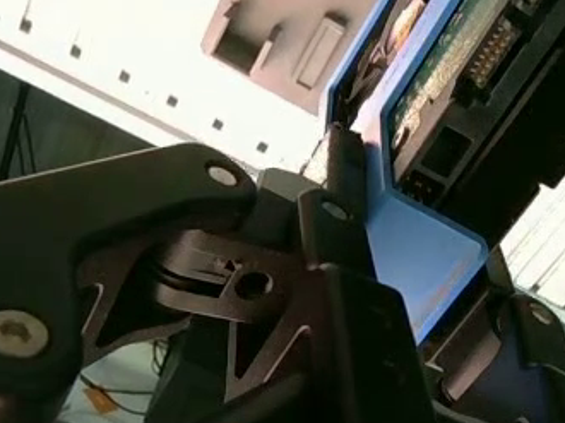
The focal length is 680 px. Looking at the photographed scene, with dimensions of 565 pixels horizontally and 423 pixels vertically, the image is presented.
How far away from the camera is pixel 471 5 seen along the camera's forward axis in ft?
0.467

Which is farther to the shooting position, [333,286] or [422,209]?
[422,209]

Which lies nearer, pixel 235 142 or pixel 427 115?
pixel 427 115

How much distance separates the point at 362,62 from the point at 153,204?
0.151 m

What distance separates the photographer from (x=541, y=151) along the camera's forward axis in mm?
130

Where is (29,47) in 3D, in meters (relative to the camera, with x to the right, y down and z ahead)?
(-0.192, -0.125, 0.549)

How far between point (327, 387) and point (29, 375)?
3.4cm

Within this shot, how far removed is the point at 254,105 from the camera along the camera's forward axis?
1.799 feet

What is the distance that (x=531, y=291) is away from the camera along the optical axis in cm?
60.1

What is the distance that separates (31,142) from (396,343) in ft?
4.567

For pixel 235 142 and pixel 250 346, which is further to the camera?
pixel 235 142

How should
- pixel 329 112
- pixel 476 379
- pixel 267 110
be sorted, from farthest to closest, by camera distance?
pixel 267 110 > pixel 329 112 > pixel 476 379

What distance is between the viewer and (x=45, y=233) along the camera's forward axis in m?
0.087

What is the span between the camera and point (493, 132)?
0.130 m

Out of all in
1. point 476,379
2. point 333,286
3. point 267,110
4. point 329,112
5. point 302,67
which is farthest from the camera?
point 267,110

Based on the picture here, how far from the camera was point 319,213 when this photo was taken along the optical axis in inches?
4.62

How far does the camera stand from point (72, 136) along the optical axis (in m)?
1.466

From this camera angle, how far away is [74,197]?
9.5cm

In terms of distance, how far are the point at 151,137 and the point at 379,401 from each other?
51.2cm

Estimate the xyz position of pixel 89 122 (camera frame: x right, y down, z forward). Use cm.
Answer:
(-39.0, -18.0, 144.7)

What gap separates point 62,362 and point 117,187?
3.4 centimetres

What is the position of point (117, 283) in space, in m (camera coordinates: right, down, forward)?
(-0.024, 0.011, 0.101)

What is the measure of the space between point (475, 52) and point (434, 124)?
0.016 m
